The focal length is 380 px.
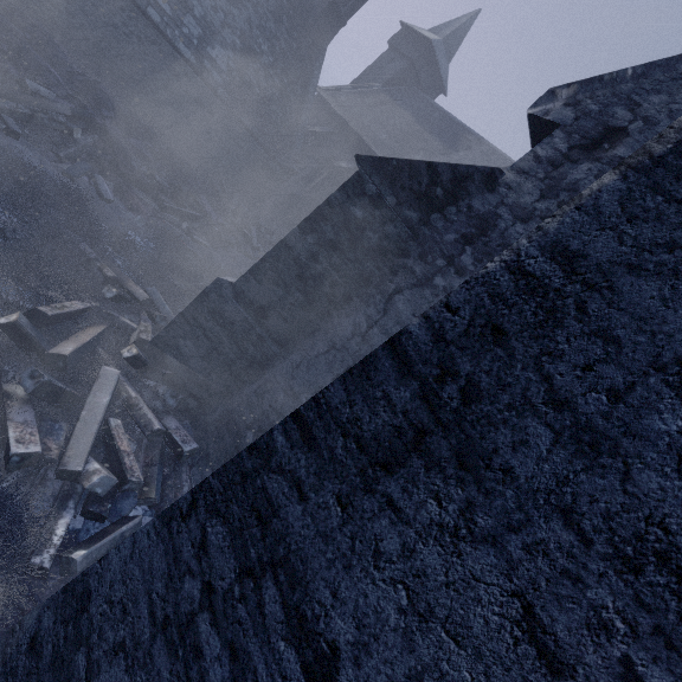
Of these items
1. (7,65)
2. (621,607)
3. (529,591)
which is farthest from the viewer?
(7,65)

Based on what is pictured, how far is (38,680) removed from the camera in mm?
2217

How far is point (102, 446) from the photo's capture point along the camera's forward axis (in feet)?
15.8

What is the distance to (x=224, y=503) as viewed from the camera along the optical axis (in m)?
1.96

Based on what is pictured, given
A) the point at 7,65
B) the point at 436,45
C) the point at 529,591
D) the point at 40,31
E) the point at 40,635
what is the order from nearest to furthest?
1. the point at 529,591
2. the point at 40,635
3. the point at 7,65
4. the point at 40,31
5. the point at 436,45

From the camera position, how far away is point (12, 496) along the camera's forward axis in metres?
3.66

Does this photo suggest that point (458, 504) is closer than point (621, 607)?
No

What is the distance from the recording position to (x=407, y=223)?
5003 mm

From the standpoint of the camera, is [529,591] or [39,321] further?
[39,321]

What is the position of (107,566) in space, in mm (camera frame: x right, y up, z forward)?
(-1366, -1323, 2244)

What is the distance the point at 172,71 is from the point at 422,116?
17.0 m

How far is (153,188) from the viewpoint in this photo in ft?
35.2

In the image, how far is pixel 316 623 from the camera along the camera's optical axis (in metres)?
1.52

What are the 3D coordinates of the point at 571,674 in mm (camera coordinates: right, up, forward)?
(692, -1001, 1093)

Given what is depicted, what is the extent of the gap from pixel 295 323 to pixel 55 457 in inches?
122

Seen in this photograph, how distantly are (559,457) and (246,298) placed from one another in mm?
4815

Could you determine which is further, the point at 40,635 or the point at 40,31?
the point at 40,31

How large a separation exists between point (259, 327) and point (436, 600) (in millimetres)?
4642

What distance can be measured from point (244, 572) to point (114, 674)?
0.97 meters

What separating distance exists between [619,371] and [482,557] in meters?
0.81

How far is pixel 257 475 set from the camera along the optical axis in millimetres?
1918

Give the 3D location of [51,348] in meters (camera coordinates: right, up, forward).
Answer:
(-3.40, -0.10, 4.59)

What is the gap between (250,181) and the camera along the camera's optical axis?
60.4 ft
